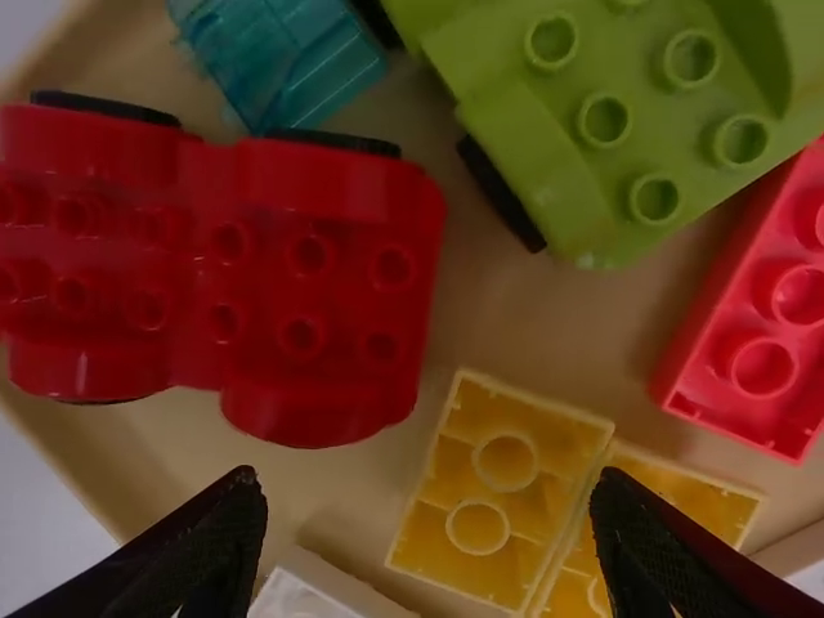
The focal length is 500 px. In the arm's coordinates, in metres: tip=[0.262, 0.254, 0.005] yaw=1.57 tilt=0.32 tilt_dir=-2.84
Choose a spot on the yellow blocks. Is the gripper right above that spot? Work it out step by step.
Yellow blocks: at (496, 496)
Going straight down, the gripper lands at: (431, 467)
Error right in the picture: about 0.013 m
Error up in the picture: about -0.005 m
Picture right, in the arm's axes = (cos(yaw), sin(yaw)) = (cos(1.57), sin(1.57)) = (0.001, 1.000)
Picture up, in the arm's axes = (-sin(yaw), cos(yaw)) = (-1.000, 0.001)
Move = error right * picture right + error up * picture up = 0.013 * (0.001, 1.000) + (-0.005) * (-1.000, 0.001) = (0.005, 0.013) m
Goal = tip + move = (0.262, 0.254) + (0.005, 0.013) = (0.267, 0.267) m
Length of the move = sqrt(0.005^2 + 0.013^2) = 0.014 m
Lined up (within 0.02 m)? 0.014 < 0.02, so yes
